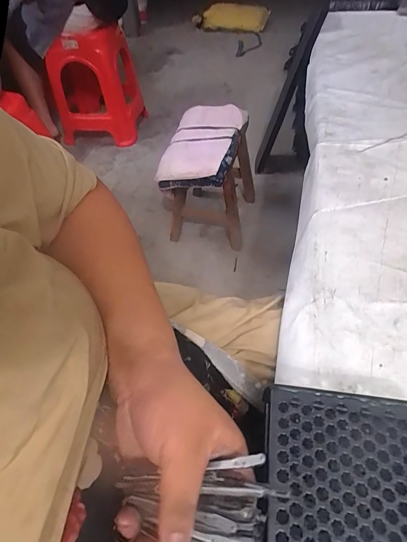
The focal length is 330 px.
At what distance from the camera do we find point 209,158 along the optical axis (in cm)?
91.0

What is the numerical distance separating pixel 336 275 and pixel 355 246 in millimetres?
65

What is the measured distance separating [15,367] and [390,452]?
0.850 feet

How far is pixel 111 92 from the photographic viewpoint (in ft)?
4.425

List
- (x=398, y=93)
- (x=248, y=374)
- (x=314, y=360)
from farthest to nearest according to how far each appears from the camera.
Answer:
(x=398, y=93)
(x=248, y=374)
(x=314, y=360)

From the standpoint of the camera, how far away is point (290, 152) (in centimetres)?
141.9

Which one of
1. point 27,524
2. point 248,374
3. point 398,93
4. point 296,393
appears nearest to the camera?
point 27,524

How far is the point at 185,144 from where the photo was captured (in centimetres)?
95.1

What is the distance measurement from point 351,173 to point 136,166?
45.32 inches

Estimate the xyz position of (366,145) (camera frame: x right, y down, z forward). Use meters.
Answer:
(0.299, -0.230, 0.611)

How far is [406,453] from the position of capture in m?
0.243

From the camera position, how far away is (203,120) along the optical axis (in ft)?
3.330

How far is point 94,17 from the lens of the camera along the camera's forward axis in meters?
1.224

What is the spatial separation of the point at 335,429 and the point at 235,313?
0.206m

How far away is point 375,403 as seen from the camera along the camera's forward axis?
10.41 inches

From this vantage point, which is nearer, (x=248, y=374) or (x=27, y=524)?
(x=27, y=524)

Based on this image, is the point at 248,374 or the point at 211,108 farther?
the point at 211,108

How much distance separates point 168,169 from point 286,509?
2.736 ft

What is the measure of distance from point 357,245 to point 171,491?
397 mm

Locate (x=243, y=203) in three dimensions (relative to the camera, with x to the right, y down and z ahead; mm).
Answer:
(156, -264, 1303)

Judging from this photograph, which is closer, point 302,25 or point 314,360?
point 314,360

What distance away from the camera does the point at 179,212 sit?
1077mm

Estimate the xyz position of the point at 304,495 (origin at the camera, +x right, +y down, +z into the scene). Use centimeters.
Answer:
(6.9, 15.5, 22.9)
